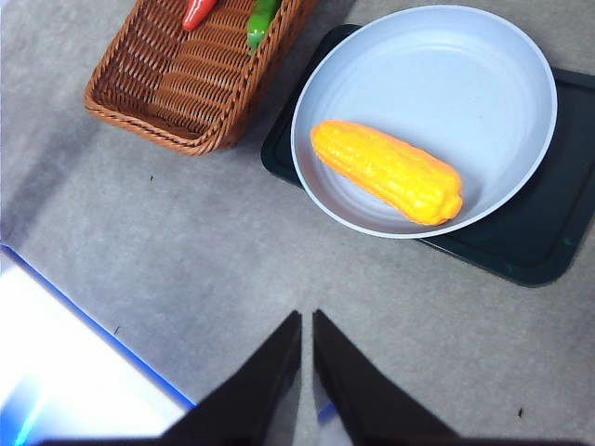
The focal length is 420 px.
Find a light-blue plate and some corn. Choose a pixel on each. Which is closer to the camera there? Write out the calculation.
Light-blue plate: at (449, 79), depth ≈ 35.0 cm
Corn: at (395, 171), depth ≈ 29.5 cm
Comparison: 29.5 < 35.0
Answer: corn
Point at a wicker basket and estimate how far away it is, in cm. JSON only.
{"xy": [182, 88], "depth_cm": 46.4}
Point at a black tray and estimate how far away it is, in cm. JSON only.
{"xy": [525, 242], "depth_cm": 29.2}
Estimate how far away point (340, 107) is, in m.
0.379
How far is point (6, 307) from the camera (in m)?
0.475
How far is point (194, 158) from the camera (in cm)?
43.8
